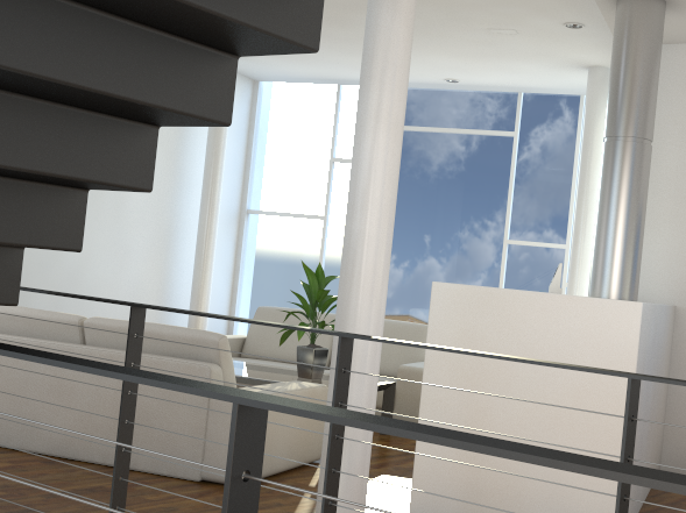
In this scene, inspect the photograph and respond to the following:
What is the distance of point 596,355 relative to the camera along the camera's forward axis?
3.47 meters

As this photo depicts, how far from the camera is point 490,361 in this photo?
3610 millimetres

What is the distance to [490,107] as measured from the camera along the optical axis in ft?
27.0

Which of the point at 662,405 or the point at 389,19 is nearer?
the point at 389,19

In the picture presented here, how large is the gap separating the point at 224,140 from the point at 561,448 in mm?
5003

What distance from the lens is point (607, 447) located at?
344 cm

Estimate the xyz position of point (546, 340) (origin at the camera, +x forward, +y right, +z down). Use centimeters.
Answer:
(354, 71, 29)

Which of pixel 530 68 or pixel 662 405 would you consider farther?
pixel 530 68

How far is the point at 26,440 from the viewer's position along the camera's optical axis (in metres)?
4.24

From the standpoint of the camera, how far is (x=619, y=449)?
3.43 meters

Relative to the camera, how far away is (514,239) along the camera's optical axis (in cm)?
811

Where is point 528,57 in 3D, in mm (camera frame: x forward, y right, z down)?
(6863, 1243, -1338)

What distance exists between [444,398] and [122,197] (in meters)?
4.24

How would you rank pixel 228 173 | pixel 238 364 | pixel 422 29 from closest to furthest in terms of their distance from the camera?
1. pixel 238 364
2. pixel 422 29
3. pixel 228 173

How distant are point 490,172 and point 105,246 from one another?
9.93 feet

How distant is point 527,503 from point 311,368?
1921 mm

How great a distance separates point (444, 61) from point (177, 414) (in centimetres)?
408

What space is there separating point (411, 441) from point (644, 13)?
2431mm

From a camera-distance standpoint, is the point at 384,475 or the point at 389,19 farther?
the point at 384,475

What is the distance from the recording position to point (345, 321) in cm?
306

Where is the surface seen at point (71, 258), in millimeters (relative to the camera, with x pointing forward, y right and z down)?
(6885, -1756, 16)

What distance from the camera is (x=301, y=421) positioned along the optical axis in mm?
4329

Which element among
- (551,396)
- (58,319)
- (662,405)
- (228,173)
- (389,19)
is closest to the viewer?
(389,19)
